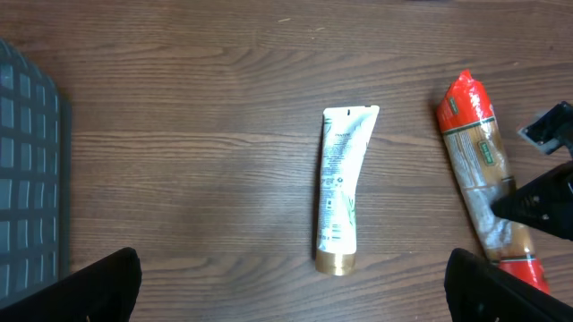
(1) sideways offset the tube at pixel <349, 121> vs gripper
Solution: right by 78mm
